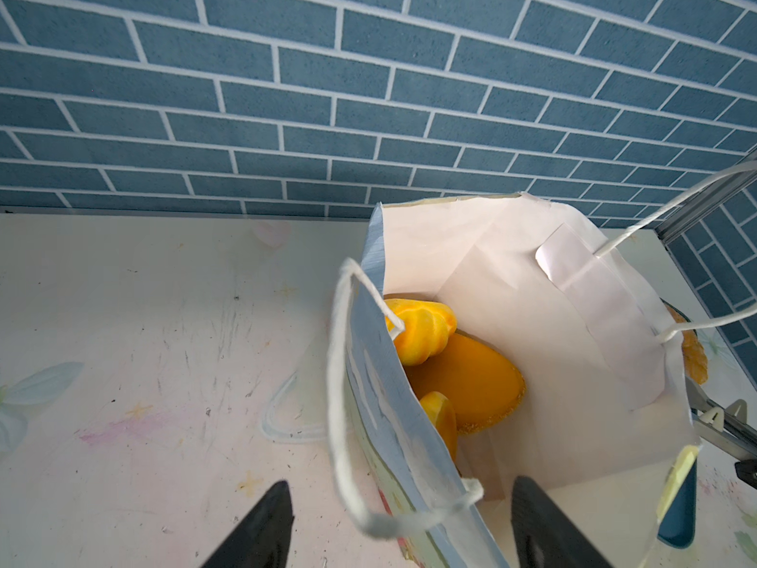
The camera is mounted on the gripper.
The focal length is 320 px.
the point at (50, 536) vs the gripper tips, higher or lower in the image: lower
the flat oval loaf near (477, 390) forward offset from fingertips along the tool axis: 0.161 m
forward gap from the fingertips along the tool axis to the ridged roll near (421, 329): 0.173 m
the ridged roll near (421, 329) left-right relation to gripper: right
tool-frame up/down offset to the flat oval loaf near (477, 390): down by 0.104 m
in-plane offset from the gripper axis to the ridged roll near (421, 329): right by 0.020 m, down by 0.053 m
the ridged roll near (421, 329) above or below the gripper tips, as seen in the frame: above
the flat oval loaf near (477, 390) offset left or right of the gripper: right by 0.069 m
